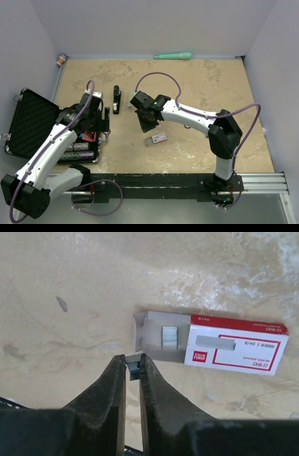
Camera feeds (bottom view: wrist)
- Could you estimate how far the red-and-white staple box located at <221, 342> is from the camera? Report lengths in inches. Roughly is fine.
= 8
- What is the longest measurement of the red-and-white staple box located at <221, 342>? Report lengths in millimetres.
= 109
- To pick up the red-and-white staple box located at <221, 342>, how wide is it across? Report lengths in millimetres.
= 40
